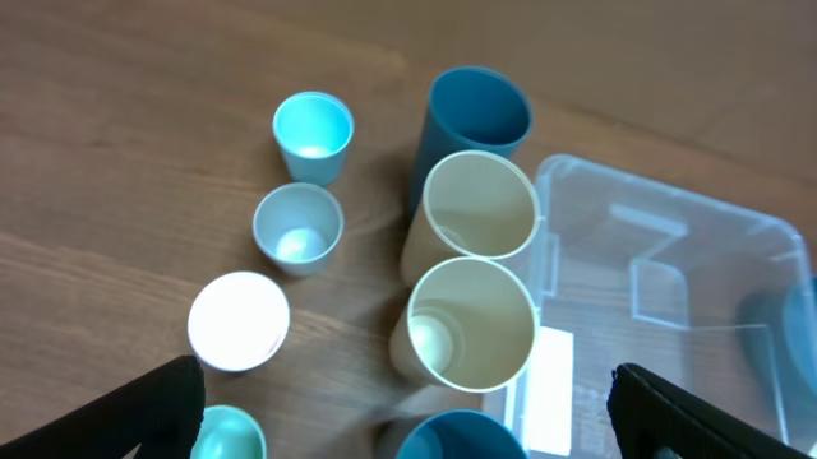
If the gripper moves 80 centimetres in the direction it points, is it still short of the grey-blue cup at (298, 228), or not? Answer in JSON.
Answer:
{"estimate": false}
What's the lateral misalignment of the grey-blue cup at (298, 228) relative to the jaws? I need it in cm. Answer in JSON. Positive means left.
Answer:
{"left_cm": 11.9}
